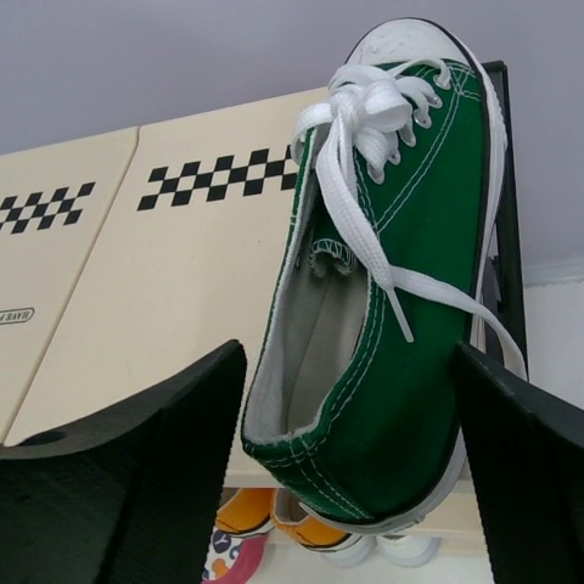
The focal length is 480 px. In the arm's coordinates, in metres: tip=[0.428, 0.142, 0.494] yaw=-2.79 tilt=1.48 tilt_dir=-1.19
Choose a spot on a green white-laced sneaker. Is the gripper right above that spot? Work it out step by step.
Green white-laced sneaker: at (351, 422)
Going straight down, the gripper lands at: (445, 500)
Offset right in the image ≈ 0.007 m (as if seen from straight overhead; perspective puts the point's pixel left of the landing spot)
Offset up in the image ≈ -0.030 m (as if seen from straight overhead; perspective puts the point's pixel above the landing spot)
Image right, in the arm's axes = (cos(yaw), sin(yaw)) = (cos(-2.79), sin(-2.79)) = (-0.939, -0.344)
Image up, in the arm's axes = (-sin(yaw), cos(yaw)) = (0.344, -0.939)
Move = offset right × image right + offset up × image up = 0.007 × (-0.939, -0.344) + (-0.030) × (0.344, -0.939) = (-0.017, 0.026) m
Goal = tip + move = (0.428, 0.142) + (-0.017, 0.026) = (0.411, 0.168) m
Length of the move = √((-0.017)² + 0.026²) = 0.031 m
Lined up (within 0.02 m)? 0.031 ≥ 0.02, so no
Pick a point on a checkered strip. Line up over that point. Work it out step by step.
Checkered strip: at (211, 179)
Going straight down, the gripper lands at: (445, 500)
Offset right in the image ≈ -0.104 m
Offset up in the image ≈ 0.153 m
Image right, in the arm's axes = (cos(yaw), sin(yaw)) = (cos(-2.79), sin(-2.79)) = (-0.939, -0.344)
Image up, in the arm's axes = (-sin(yaw), cos(yaw)) = (0.344, -0.939)
Move = offset right × image right + offset up × image up = -0.104 × (-0.939, -0.344) + 0.153 × (0.344, -0.939) = (0.150, -0.108) m
Goal = tip + move = (0.428, 0.142) + (0.150, -0.108) = (0.578, 0.034) m
Length of the move = √(0.150² + (-0.108)²) = 0.185 m
Lined up before the move (within 0.02 m)? 0.185 ≥ 0.02, so no
